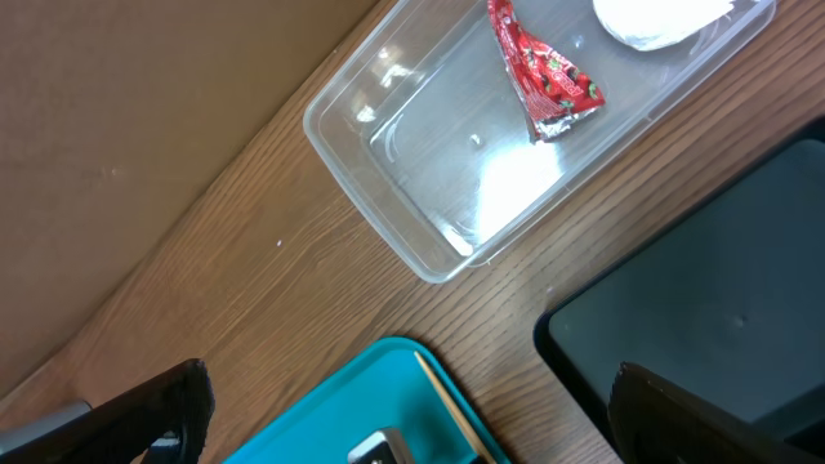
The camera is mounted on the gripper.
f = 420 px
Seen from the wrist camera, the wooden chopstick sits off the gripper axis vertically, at 261 mm down.
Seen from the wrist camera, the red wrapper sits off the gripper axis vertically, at 28 mm up.
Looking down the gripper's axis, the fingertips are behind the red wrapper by 306 mm.
